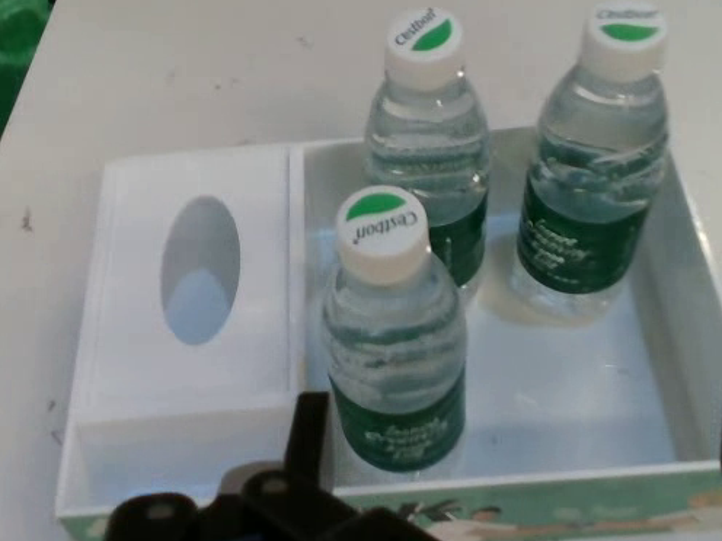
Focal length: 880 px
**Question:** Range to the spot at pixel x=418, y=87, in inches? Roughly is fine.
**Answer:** Depth: 14 in.

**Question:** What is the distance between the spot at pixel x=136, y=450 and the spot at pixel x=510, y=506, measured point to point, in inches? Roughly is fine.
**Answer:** Close to 7 in.

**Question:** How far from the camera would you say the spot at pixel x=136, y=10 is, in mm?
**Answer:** Somewhere near 672 mm.

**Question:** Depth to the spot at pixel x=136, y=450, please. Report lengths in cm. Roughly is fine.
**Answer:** About 40 cm.

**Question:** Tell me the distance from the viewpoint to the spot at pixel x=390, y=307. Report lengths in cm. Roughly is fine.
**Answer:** About 31 cm from the camera.

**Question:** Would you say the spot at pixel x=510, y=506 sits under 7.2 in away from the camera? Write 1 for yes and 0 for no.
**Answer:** 0

